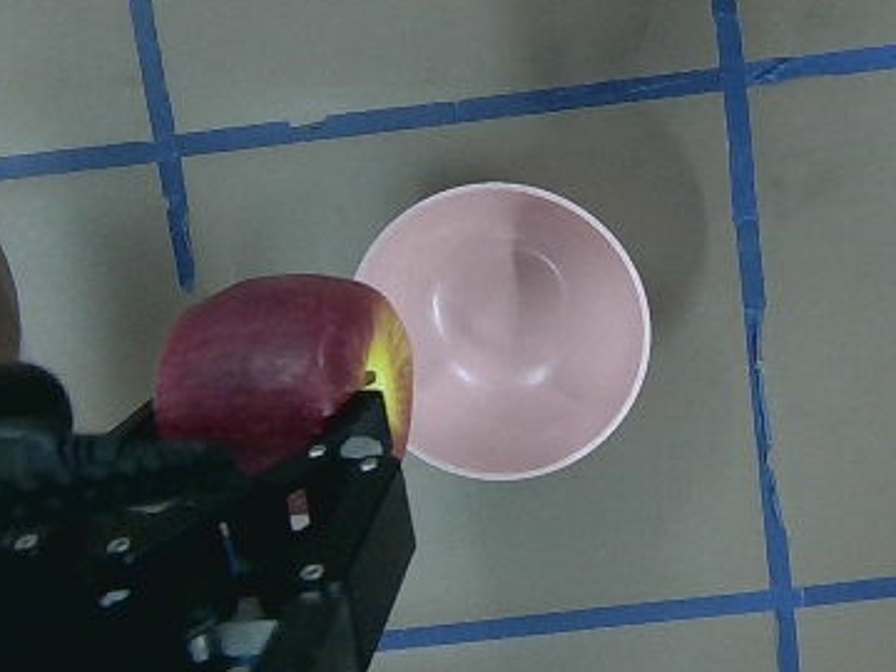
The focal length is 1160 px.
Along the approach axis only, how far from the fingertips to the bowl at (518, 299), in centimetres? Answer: roughly 34.1 centimetres
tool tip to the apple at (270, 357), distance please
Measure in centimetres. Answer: roughly 19.5 centimetres
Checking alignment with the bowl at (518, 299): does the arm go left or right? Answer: left
